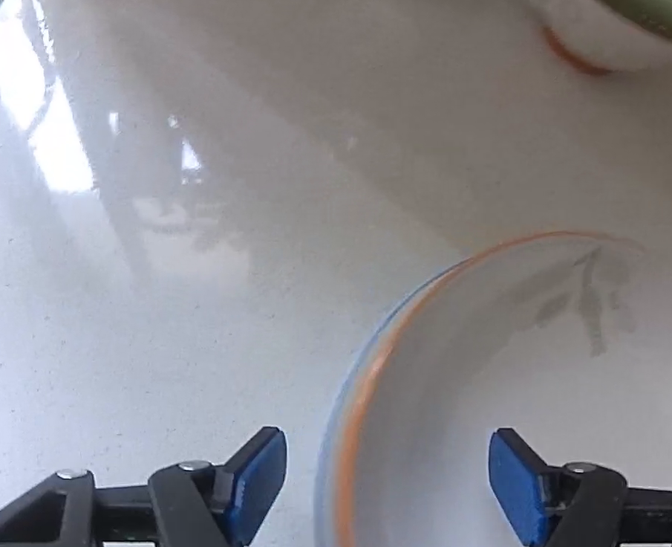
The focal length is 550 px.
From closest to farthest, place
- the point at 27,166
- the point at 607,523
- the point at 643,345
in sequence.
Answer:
the point at 607,523, the point at 643,345, the point at 27,166

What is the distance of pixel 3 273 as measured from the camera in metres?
0.209

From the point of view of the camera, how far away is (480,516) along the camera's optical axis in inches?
7.22

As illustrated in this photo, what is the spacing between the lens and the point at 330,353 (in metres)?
0.217

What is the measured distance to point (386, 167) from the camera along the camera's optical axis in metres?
0.258

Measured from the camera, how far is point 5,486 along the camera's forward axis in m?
0.175

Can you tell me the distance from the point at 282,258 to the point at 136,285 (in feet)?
0.202

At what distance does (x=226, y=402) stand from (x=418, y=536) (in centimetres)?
8.6

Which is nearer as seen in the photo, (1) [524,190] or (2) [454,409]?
(2) [454,409]

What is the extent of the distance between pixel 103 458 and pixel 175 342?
0.053 metres

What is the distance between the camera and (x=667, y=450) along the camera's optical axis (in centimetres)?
19.5

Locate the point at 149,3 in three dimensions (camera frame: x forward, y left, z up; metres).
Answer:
(0.284, 0.110, 0.156)

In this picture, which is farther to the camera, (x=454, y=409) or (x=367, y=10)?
(x=367, y=10)

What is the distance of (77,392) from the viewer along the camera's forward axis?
195mm

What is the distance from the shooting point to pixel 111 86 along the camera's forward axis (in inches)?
10.07

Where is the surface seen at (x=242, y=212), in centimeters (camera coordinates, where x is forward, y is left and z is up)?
(23.7, 4.0, 2.6)

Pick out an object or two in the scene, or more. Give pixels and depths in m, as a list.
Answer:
- white bowl [612,15]: 0.247 m

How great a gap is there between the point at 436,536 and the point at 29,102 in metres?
0.272
